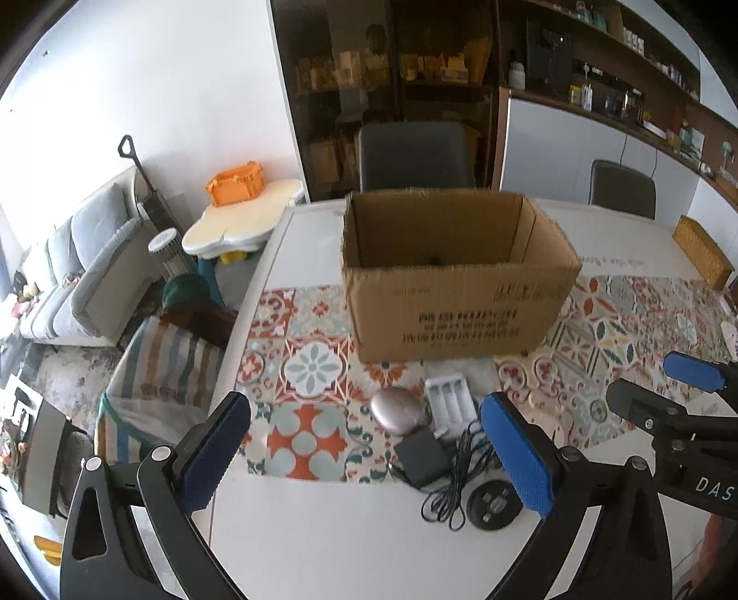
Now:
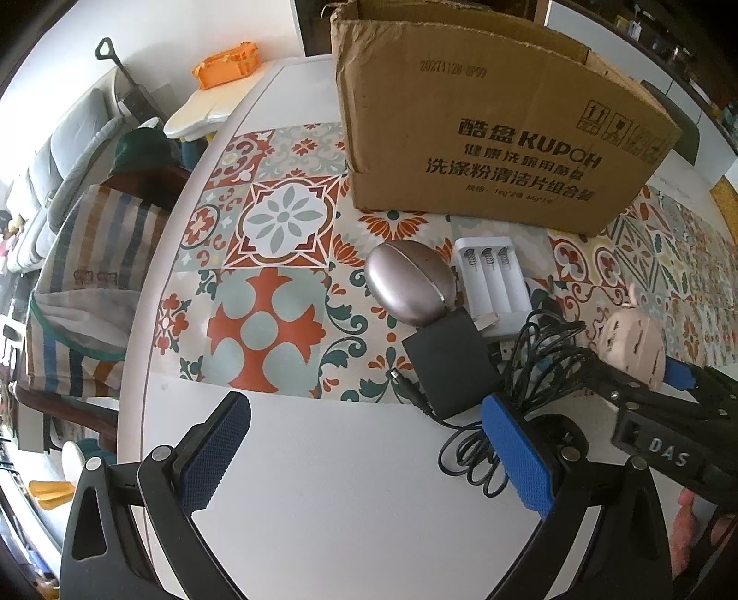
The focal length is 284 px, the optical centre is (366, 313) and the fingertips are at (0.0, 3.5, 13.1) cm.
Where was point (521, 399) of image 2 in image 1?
[463, 472]
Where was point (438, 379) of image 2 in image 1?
[414, 466]
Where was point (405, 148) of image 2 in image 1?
[388, 332]
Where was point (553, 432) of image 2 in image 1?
[490, 491]
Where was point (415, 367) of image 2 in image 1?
[401, 460]
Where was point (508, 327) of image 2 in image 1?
[457, 432]
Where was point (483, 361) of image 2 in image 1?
[440, 454]
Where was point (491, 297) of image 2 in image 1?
[449, 413]
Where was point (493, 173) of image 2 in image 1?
[445, 336]
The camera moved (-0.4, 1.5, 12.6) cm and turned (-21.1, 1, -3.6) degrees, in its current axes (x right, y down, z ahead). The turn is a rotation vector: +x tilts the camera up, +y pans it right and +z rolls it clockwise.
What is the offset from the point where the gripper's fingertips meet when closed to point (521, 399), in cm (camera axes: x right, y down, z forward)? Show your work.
Same point in image 1: (463, 472)
Lens distortion: large, but it mostly cancels out here
Without the rotation = (463, 472) rotated by (21.1, -1, 3.6) degrees = (440, 358)
Parallax in x = 440 - 521 = -81 px
Pixels from centre = 440 - 366 = 74 px
Depth = (focal length · move right - pixels from centre · move ahead) / parallax = (284 · (-0.4) - 74 · 12.6) / (-81) = (-113.6 - 932.4) / (-81) = -1046 / (-81) = 12.9 cm
Right of the camera ≈ 8.2 cm
Down from the camera ≈ 4.6 cm
Offset = (right, down, depth) - fingertips = (8.2, 4.6, 12.9) - (0.0, 3.5, 13.1) = (8.2, 1.1, -0.2) cm
Would closing now pinch that exact spot? no
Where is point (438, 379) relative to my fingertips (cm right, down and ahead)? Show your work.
Same point in image 1: (414, 466)
Lens distortion: too large to triangulate
Depth ≈ 14.4 cm
Right of the camera ≈ 3.8 cm
Down from the camera ≈ 3.5 cm
Offset = (right, down, depth) - fingertips = (3.8, 3.5, 14.4) - (0.0, 3.5, 13.1) = (3.8, 0.0, 1.3) cm
Would closing now pinch that exact spot? maybe
